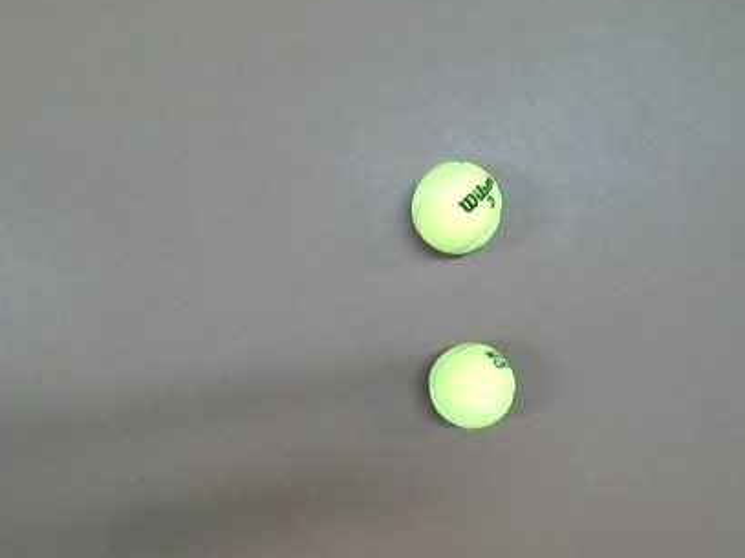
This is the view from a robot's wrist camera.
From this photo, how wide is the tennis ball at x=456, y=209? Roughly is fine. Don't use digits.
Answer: six centimetres
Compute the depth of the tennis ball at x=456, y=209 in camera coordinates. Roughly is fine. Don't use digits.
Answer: fifty-one centimetres
